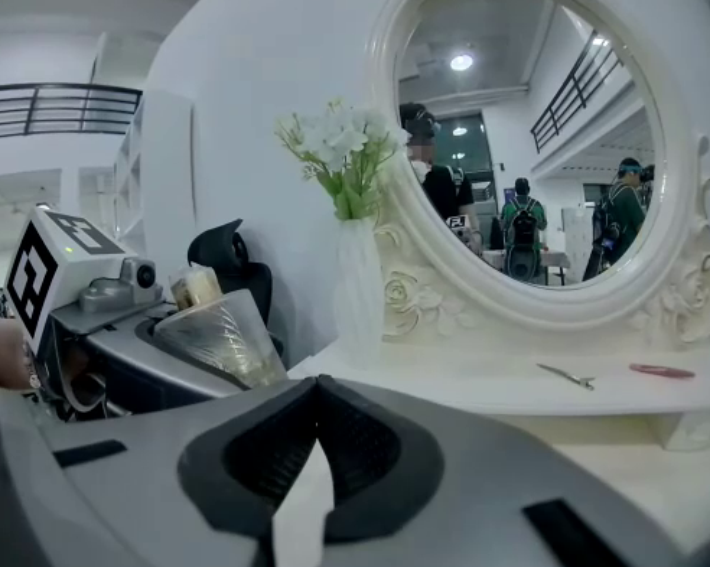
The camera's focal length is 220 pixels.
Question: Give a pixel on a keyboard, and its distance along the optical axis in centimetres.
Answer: This photo doesn't show any keyboard.

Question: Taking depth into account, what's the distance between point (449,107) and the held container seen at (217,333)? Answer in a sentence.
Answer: The estimated distance from the held container seen at (217,333) to point (449,107) is 44.0 centimeters.

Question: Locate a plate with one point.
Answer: This image doesn't seem to have a plate in it.

